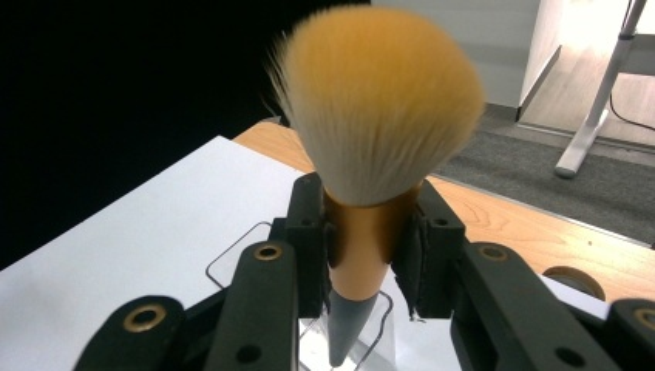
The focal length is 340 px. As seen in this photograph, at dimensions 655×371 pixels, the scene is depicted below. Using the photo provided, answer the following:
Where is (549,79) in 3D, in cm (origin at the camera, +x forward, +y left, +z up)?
(178.9, -119.3, 56.6)

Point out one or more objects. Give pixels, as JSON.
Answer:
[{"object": "brush", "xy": [371, 192]}]

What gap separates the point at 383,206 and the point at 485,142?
1570mm

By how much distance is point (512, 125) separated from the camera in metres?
1.541

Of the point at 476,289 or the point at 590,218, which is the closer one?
the point at 476,289

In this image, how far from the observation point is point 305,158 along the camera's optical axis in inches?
21.60

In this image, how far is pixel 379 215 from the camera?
0.264 ft

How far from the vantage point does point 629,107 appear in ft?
4.932

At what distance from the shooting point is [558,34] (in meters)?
1.776

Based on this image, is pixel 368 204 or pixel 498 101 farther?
pixel 498 101

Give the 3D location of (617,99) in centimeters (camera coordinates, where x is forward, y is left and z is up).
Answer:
(156.2, -136.0, 40.0)

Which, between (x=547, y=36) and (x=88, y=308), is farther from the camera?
(x=547, y=36)

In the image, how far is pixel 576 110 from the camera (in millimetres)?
1546

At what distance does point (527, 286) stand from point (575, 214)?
4.400ft

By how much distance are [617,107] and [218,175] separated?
182.5cm

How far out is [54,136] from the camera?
738mm

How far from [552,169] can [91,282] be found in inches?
58.18

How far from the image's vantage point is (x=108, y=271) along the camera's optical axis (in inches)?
15.85
